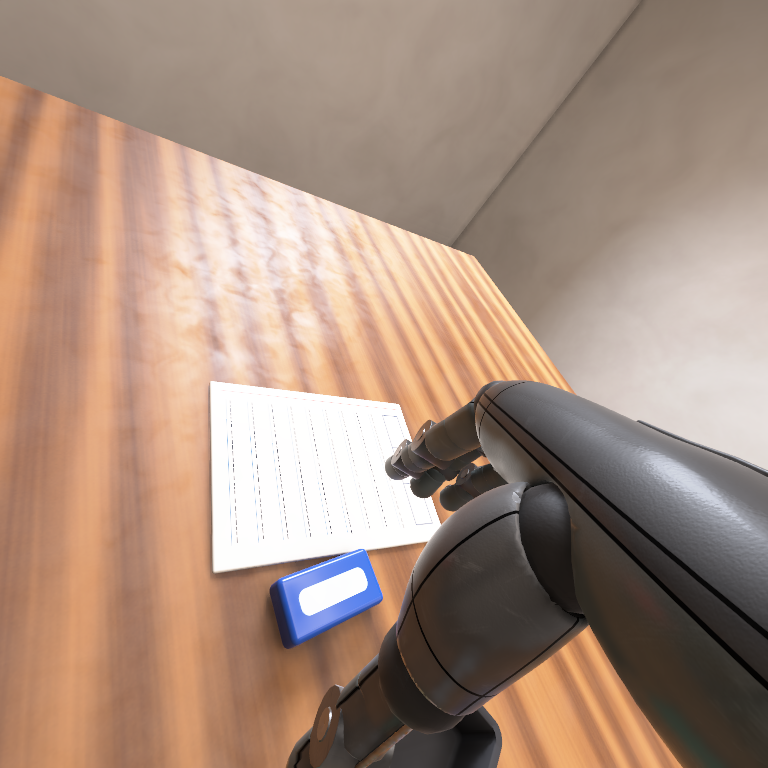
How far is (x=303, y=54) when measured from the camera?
1720 mm

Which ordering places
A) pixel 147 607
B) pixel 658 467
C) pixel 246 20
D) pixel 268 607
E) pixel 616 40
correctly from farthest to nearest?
pixel 616 40 > pixel 246 20 > pixel 268 607 > pixel 147 607 > pixel 658 467

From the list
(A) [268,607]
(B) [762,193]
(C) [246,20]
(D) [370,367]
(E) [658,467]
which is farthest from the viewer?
(B) [762,193]

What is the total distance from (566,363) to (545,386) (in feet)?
8.13

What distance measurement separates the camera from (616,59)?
216.5 centimetres

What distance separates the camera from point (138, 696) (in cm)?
22.5

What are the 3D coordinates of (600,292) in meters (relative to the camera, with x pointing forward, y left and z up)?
(2.206, -1.257, 0.531)

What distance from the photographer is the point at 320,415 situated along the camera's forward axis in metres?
0.43

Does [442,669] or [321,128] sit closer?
[442,669]

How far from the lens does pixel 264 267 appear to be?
54.5cm

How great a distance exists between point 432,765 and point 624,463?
13.31 inches

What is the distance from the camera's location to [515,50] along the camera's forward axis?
6.706 ft

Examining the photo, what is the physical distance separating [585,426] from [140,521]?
1.012ft

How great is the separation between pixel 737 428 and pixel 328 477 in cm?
216.3

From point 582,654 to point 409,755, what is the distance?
255mm

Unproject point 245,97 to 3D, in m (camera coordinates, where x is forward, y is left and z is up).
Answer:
(1.770, 0.645, 1.335)

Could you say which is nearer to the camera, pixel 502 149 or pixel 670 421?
pixel 670 421

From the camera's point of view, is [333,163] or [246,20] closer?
[246,20]

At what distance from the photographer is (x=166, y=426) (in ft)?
1.09

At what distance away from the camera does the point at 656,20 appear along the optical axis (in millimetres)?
2020

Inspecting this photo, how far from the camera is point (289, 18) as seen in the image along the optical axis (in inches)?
63.17

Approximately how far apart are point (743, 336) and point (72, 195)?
2383 millimetres

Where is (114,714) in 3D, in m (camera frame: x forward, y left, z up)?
(0.216, 0.153, -0.188)
